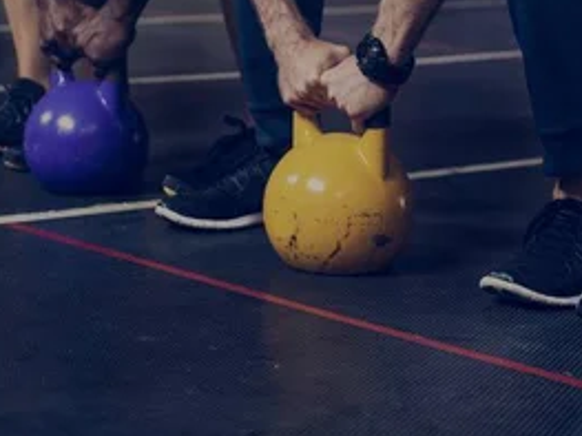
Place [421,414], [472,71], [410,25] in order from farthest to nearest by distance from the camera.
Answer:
[472,71] → [410,25] → [421,414]

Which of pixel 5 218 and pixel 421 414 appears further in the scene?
pixel 5 218

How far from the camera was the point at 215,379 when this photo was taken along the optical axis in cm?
270

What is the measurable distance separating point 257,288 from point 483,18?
439 cm

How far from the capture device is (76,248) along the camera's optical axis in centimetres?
351

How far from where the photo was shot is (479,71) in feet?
19.7

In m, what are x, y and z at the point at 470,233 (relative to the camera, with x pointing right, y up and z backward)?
(0.33, -0.03, -3.68)

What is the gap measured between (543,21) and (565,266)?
39 centimetres

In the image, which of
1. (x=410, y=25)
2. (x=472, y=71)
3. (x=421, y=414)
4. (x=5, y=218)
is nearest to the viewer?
(x=421, y=414)

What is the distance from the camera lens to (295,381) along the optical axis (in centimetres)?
269

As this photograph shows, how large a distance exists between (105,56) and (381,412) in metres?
1.47

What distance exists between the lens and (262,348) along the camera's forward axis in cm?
286

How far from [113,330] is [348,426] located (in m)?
0.57

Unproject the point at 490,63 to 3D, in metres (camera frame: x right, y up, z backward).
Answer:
(0.62, 0.49, -6.21)

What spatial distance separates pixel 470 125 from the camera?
4978mm

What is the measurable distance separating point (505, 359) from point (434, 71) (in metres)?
3.24

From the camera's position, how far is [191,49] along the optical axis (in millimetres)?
6428

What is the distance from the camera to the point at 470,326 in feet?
9.85

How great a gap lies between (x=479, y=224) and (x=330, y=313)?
2.50ft

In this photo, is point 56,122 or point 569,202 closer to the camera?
point 569,202

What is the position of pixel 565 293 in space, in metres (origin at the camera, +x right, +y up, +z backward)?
(0.43, -0.12, -3.11)

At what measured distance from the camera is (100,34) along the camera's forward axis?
12.5 feet

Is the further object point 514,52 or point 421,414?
point 514,52
